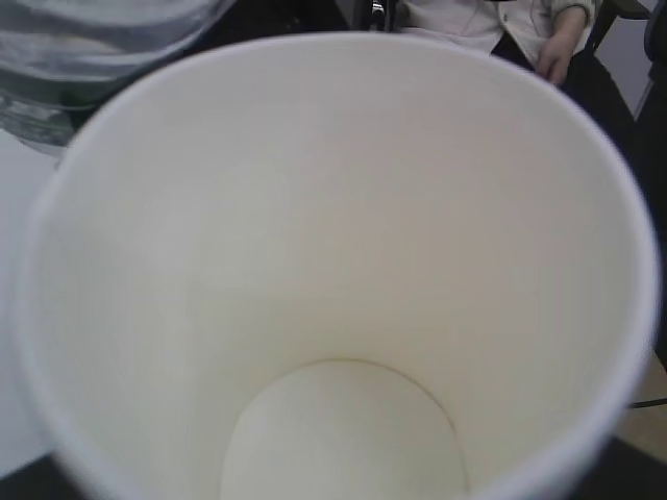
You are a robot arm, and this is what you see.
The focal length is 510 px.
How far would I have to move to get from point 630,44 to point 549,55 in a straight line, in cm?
Close to 34 cm.
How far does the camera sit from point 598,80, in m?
Estimated at 1.25 m.
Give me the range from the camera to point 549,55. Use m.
Approximately 1.09 m.
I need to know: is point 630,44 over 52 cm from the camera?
yes
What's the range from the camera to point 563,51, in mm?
Roughly 1082 mm.
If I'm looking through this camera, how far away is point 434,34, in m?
1.10 m.
